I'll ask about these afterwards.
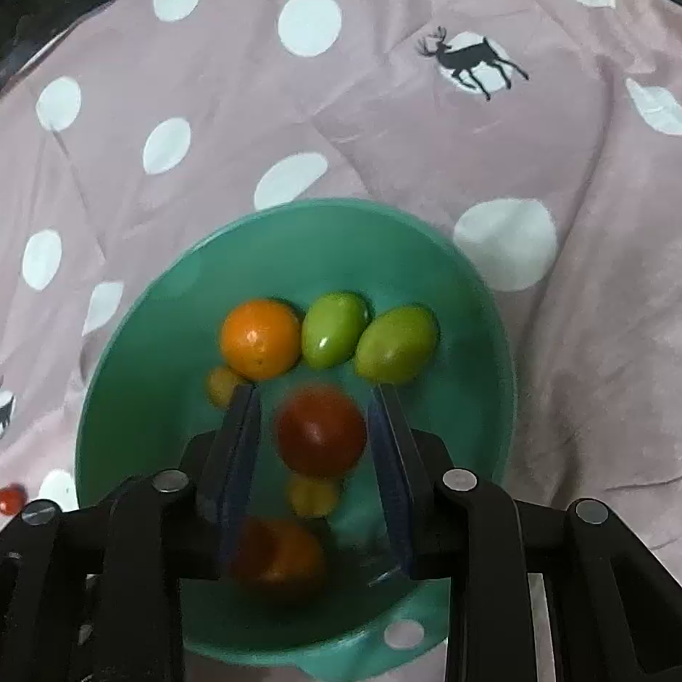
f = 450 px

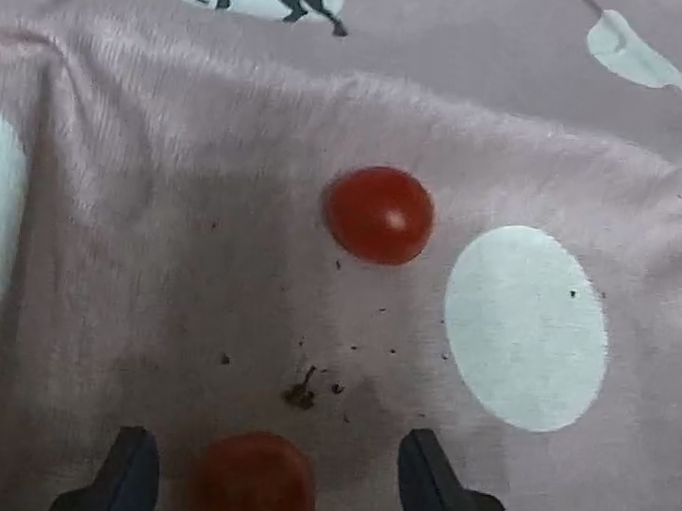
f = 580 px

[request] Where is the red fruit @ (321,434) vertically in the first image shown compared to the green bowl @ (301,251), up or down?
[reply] down
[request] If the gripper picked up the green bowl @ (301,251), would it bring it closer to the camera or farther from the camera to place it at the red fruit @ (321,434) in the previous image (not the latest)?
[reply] closer
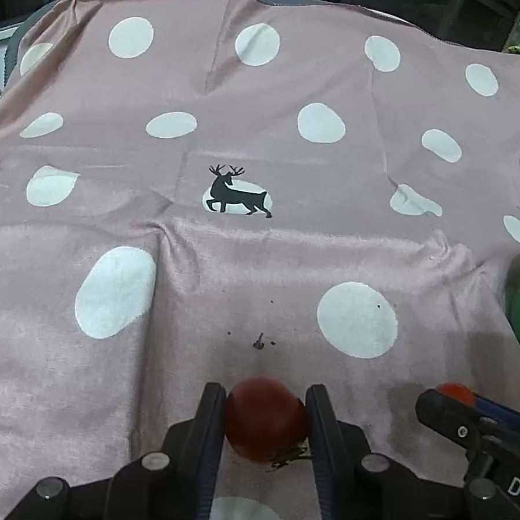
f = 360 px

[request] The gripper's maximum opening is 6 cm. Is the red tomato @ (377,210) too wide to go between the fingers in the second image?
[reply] no
